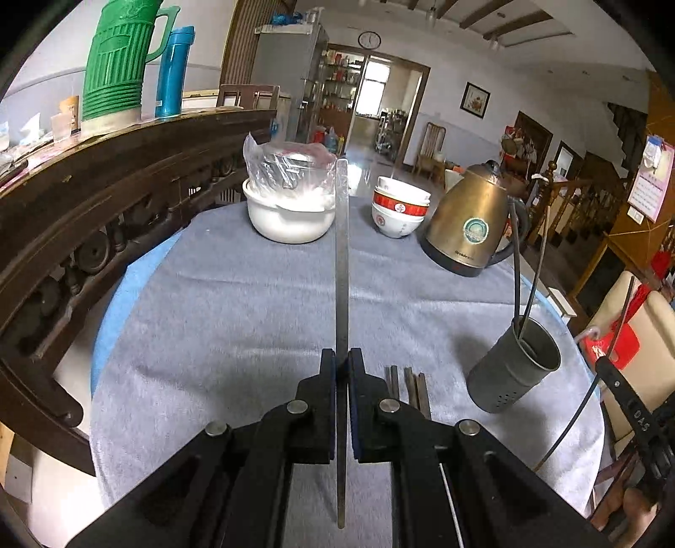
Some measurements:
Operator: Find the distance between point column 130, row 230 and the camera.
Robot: 30.0 centimetres
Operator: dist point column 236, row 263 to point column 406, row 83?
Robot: 482.1 centimetres
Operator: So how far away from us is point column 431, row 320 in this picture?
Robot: 35.8 centimetres
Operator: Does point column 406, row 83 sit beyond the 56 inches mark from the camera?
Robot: yes
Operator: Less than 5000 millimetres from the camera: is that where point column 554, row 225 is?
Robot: yes
